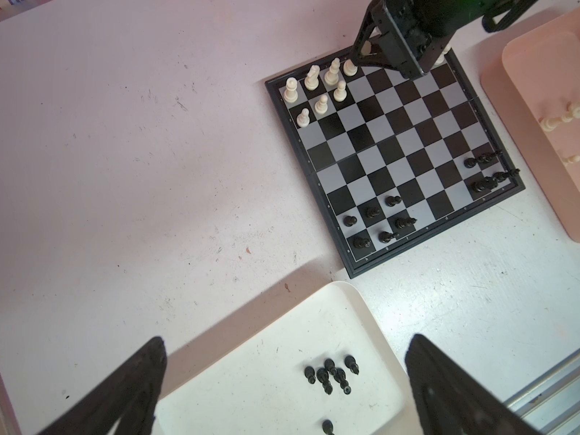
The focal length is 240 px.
The scene depth at the white tray @ (255, 395) is 281 mm.
Out of the spot at pixel (17, 415) and the spot at pixel (537, 392), the one further from the camera is the spot at pixel (537, 392).
In this image, the depth of the spot at pixel (427, 247) is roughly 317 mm.
Relative to the camera, the spot at pixel (560, 287) sits at a depth of 323 mm.
The scene depth at the spot at pixel (67, 397) is 271 mm.
The camera's distance to the spot at pixel (434, 133) comes out to 312 mm.
The camera sees the spot at pixel (473, 285) at a depth of 316 mm.
